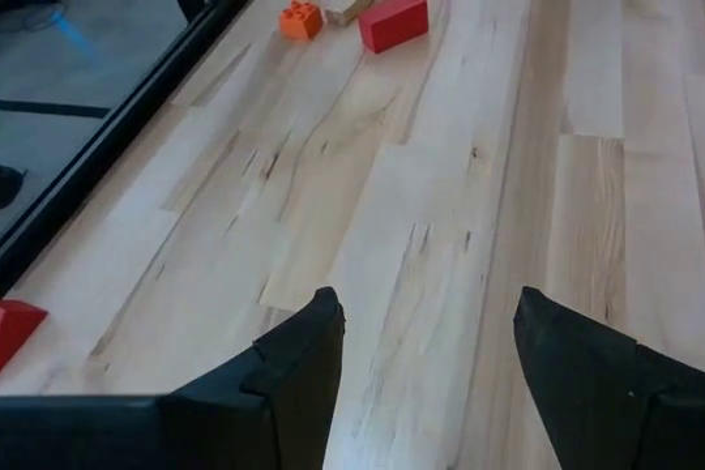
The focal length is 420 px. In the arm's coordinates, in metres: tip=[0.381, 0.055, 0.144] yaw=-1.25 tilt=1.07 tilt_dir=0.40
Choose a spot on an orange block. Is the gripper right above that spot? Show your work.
Orange block: at (299, 26)
Where the gripper would land: (447, 448)
Error right in the picture: about -0.110 m
Error up in the picture: about 0.378 m
Picture right, in the arm's axes = (cos(yaw), sin(yaw)) = (cos(-1.25), sin(-1.25)) = (0.315, -0.949)
Picture up, in the arm's axes = (-sin(yaw), cos(yaw)) = (0.949, 0.315)
Move = error right * picture right + error up * picture up = -0.110 * (0.315, -0.949) + 0.378 * (0.949, 0.315) = (0.324, 0.223) m
Goal = tip + move = (0.381, 0.055) + (0.324, 0.223) = (0.705, 0.278) m
Length of the move = sqrt(0.324^2 + 0.223^2) = 0.393 m
Lined up (within 0.02 m)? 0.393 >= 0.02, so no
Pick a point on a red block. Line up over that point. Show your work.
Red block: at (394, 21)
Where the gripper would land: (447, 448)
Error right in the picture: about -0.014 m
Error up in the picture: about 0.345 m
Picture right, in the arm's axes = (cos(yaw), sin(yaw)) = (cos(-1.25), sin(-1.25)) = (0.315, -0.949)
Picture up, in the arm's axes = (-sin(yaw), cos(yaw)) = (0.949, 0.315)
Move = error right * picture right + error up * picture up = -0.014 * (0.315, -0.949) + 0.345 * (0.949, 0.315) = (0.323, 0.122) m
Goal = tip + move = (0.381, 0.055) + (0.323, 0.122) = (0.704, 0.177) m
Length of the move = sqrt(0.323^2 + 0.122^2) = 0.345 m
Lined up before the move (within 0.02 m)? 0.345 >= 0.02, so no
